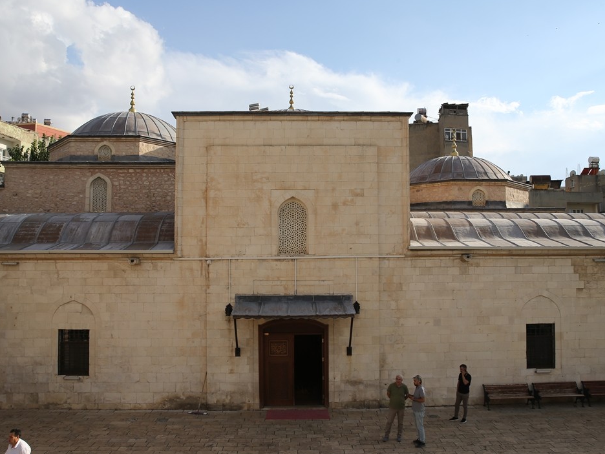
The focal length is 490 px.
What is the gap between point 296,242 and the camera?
12322 mm

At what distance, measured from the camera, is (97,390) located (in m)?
12.0

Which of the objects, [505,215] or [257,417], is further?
[505,215]

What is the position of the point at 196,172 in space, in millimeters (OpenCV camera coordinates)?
(-2645, -1344, 12348)

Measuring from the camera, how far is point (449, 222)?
13953 millimetres

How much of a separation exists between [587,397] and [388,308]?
542 cm

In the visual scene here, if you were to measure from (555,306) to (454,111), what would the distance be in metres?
26.3

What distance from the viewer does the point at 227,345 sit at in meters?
12.0

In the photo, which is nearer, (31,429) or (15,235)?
(31,429)

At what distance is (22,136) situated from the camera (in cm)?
3514

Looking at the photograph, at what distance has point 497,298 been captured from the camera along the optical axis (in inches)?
484

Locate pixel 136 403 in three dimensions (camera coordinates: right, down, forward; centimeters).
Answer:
(-401, 428, 1195)

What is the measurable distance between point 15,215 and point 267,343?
27.3 ft

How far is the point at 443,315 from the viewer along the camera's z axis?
1218 cm

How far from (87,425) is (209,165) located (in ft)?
21.5

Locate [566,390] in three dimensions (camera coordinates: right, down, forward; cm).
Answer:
(656, 405, 1204)

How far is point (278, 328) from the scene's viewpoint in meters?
12.2

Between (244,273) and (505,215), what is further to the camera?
(505,215)

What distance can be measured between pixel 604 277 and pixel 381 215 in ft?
19.8

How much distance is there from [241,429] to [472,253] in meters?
6.92

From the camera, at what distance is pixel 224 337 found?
39.3ft
